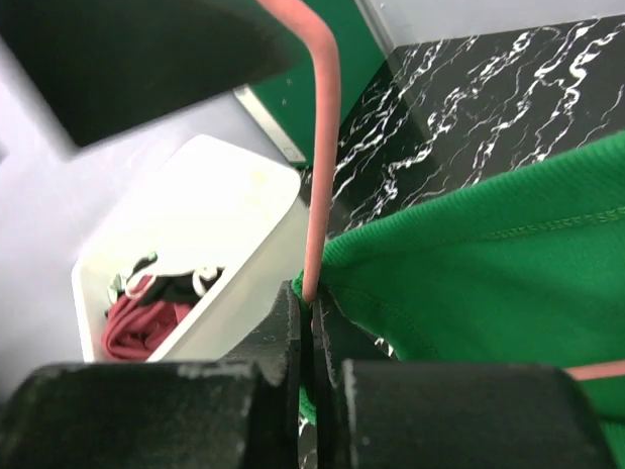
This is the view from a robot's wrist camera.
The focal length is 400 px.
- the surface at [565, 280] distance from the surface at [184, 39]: 14 centimetres.
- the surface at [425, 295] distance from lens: 16 centimetres.
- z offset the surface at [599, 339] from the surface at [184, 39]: 6 centimetres.
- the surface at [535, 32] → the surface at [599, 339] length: 58 centimetres.
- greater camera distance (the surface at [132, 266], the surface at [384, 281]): The surface at [132, 266].
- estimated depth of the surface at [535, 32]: 57 centimetres.
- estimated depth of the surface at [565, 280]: 14 centimetres.
